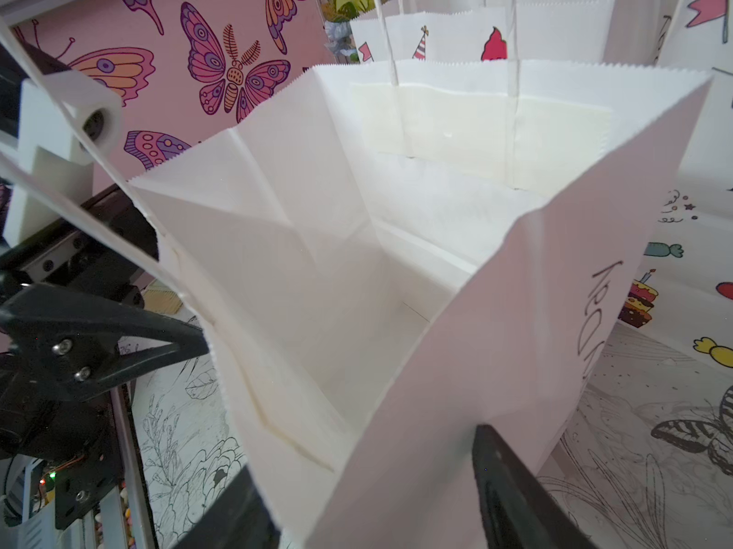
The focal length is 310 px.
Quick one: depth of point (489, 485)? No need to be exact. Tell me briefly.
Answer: Close to 8 cm.
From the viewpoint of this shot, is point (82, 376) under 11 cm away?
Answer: no
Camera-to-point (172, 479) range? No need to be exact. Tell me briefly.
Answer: It's 36 cm away.
